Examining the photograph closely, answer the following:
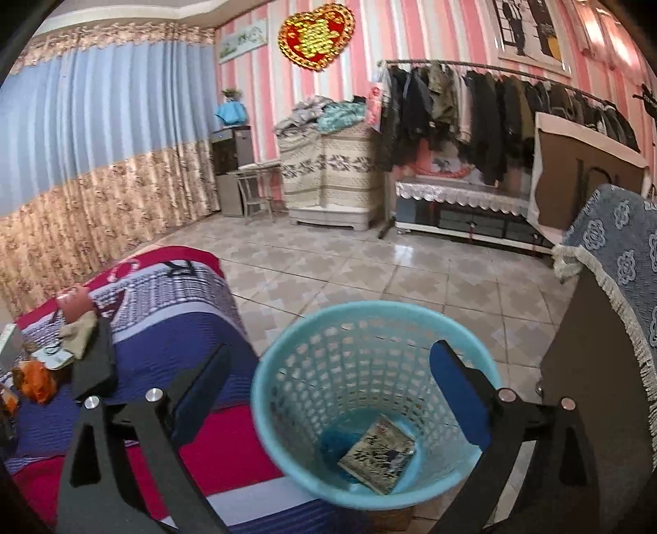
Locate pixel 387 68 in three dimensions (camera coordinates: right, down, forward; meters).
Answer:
(0.403, -1.405, 1.317)

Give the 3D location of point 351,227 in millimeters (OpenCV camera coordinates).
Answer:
(180, -344, 2049)

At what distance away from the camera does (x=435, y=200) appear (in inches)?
64.75

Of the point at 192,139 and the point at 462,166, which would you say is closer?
the point at 462,166

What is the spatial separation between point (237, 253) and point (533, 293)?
1.96 meters

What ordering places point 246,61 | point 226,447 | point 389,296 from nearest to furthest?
point 226,447
point 389,296
point 246,61

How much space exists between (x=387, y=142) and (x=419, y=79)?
0.52 meters

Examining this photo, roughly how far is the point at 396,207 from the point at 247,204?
1578 mm

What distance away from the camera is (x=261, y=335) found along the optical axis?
1.00 m

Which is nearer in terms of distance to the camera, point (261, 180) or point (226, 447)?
point (226, 447)

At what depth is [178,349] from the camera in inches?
10.03

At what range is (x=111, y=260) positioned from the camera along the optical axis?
1794 millimetres

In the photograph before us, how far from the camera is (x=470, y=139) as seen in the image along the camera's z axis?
1.23 m

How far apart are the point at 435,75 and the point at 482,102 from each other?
335 millimetres

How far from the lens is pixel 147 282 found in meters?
0.38

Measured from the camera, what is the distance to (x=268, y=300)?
1.22 meters

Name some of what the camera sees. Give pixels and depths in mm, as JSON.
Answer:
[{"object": "blue basket", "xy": [263, 394], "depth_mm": 210}]

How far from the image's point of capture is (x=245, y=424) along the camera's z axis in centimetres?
18.4
